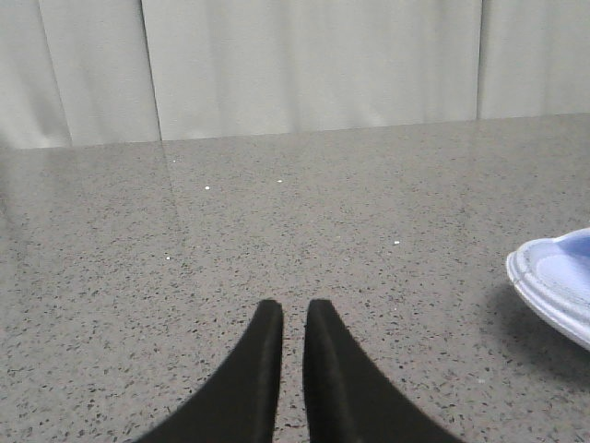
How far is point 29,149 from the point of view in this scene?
57.5 cm

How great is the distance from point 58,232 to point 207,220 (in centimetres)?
12.4

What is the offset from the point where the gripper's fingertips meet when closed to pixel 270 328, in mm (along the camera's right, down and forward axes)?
(-5, -7, -22)

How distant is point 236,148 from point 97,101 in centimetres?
17.7

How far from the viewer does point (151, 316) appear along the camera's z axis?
0.880ft

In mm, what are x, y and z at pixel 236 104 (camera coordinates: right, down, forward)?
(-76, -126, 585)

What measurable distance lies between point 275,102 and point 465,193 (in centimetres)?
28.6

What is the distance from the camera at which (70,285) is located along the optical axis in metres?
0.305

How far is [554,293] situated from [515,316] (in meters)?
0.052

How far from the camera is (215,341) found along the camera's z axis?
0.243 metres

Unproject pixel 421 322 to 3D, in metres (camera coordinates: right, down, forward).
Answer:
(0.068, 0.065, 0.247)

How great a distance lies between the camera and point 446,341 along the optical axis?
0.233m

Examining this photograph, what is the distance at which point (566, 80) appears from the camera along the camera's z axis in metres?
0.619

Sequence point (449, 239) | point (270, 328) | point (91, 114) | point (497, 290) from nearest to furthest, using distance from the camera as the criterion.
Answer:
point (270, 328) → point (497, 290) → point (449, 239) → point (91, 114)

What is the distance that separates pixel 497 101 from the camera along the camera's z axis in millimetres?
615

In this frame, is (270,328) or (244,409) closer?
(244,409)

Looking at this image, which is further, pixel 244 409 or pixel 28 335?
pixel 28 335

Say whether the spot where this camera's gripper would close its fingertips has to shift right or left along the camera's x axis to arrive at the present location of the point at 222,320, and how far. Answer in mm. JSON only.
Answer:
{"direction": "left", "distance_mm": 41}

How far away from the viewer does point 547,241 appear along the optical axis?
0.250 m

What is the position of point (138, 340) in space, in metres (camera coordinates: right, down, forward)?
(-0.085, 0.074, 0.249)

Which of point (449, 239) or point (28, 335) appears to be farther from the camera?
point (449, 239)

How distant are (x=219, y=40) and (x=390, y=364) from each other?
44.6 centimetres

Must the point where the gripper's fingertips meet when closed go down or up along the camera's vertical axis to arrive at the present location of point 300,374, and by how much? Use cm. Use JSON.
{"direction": "down", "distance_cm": 4.9}

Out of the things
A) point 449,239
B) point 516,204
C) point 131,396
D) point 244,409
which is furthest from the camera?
point 516,204

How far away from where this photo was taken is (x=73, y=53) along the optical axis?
0.529 m

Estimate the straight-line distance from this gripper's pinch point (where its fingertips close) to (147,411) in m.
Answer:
0.125

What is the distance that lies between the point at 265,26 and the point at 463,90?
273 millimetres
